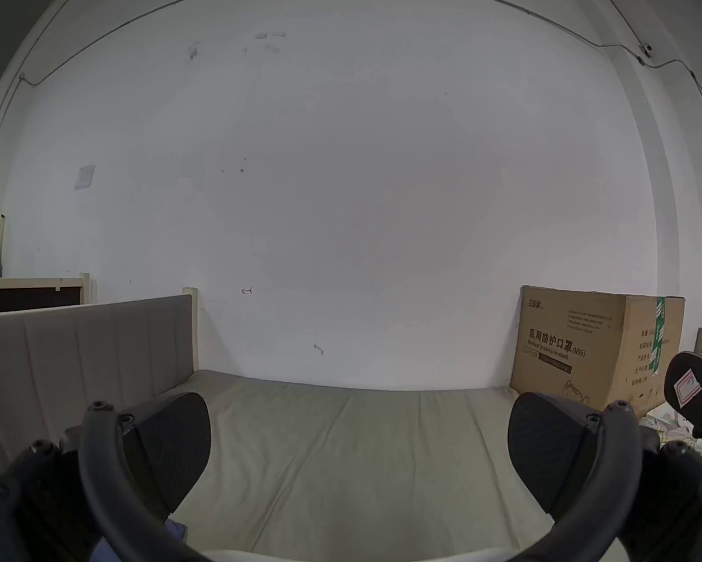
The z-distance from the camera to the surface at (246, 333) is 1129 mm.
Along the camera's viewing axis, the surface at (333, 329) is 1117 mm out.
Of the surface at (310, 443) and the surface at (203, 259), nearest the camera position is the surface at (310, 443).
